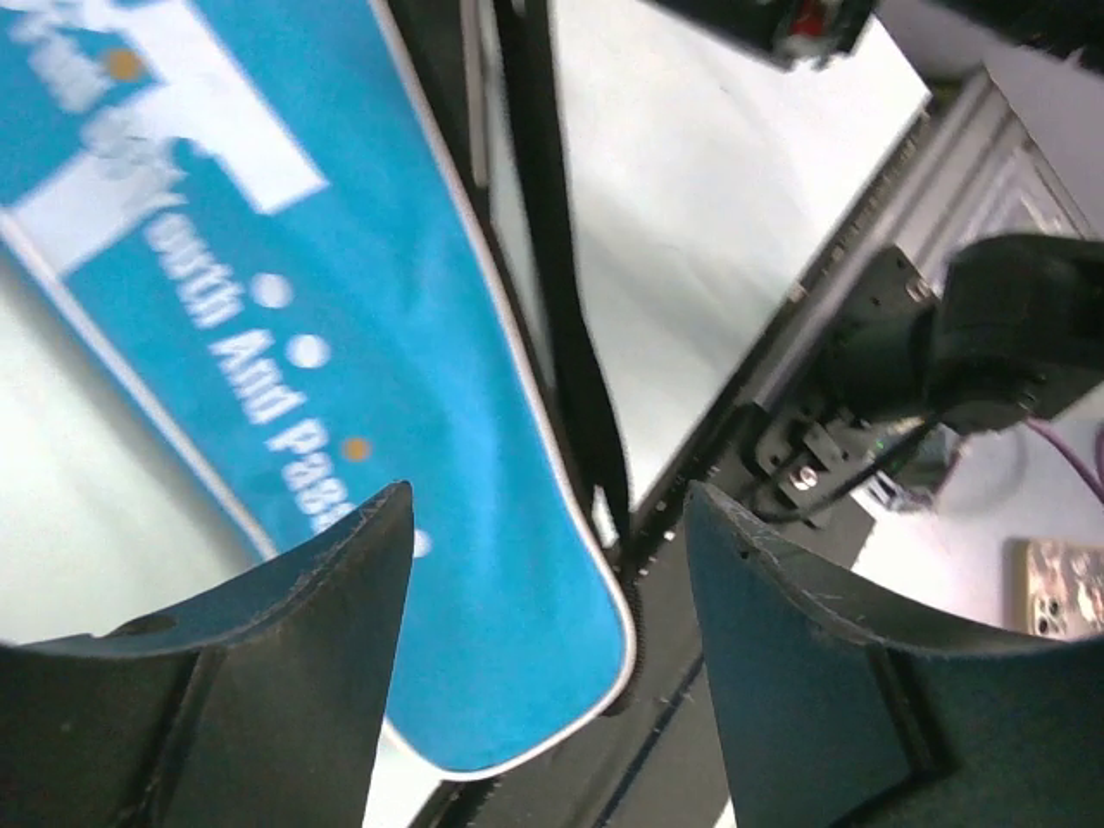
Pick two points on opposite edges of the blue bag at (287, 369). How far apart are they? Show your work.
Actual span ≈ 13.5 cm
Endpoints: (155, 425), (499, 282)
Apparent span = √((499 − 155)² + (425 − 282)²) = 373 px
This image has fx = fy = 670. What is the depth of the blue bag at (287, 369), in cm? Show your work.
Distance from the camera = focal length × actual span ÷ apparent span = 670 × 13.5 ÷ 373 = 24.2 cm
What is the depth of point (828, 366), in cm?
40.7
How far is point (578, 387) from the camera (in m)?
0.344
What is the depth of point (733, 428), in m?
0.391
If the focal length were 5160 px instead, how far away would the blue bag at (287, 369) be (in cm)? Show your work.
Distance from the camera = focal length × actual span ÷ apparent span = 5160 × 13.5 ÷ 373 = 186.8 cm
